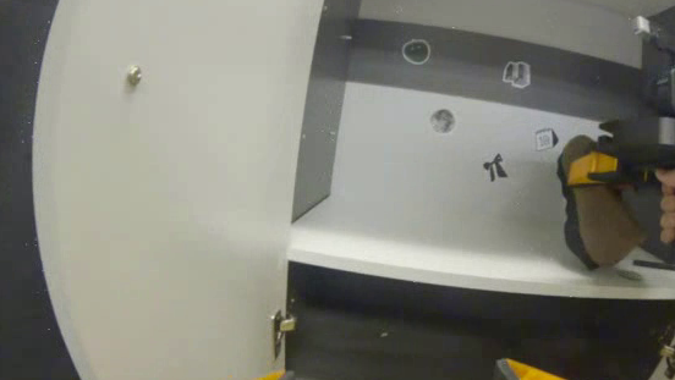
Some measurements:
Operator: Quick one: depth of the point at (417,77)? Use cm.
Robot: about 58.6 cm
Operator: Depth reading at the point at (116,9)? Use cm.
Robot: about 11.6 cm
Operator: By what amount is the point at (355,4) deeper than the point at (181,268)? Use cm.
Robot: about 34.4 cm
Operator: I'd like the distance from the camera to the point at (202,363). Use cm.
Robot: about 23.2 cm
Operator: Can you tell how far the point at (508,175) is from the camera? Use cm.
Robot: about 59.3 cm
